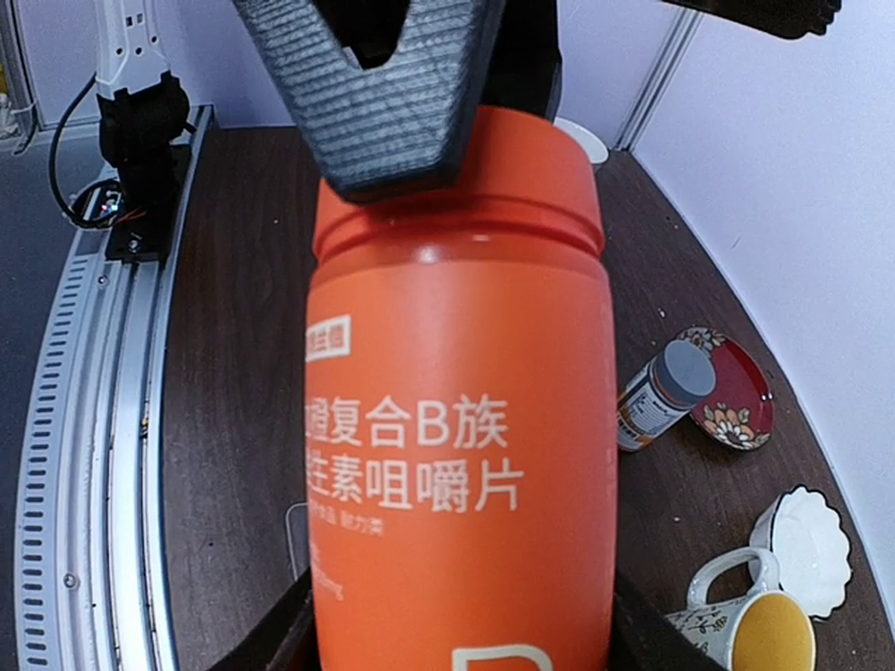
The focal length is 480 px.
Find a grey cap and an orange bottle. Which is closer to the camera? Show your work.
Grey cap: pixel (685, 371), depth ≈ 33.1 cm
Orange bottle: pixel (462, 357), depth ≈ 5.6 cm
Compare the depths: 5.6 < 33.1
Answer: orange bottle
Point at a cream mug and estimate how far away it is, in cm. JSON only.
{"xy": [753, 632], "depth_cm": 24.3}
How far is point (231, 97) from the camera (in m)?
0.574
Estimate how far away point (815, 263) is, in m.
0.497
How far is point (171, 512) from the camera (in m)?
0.280
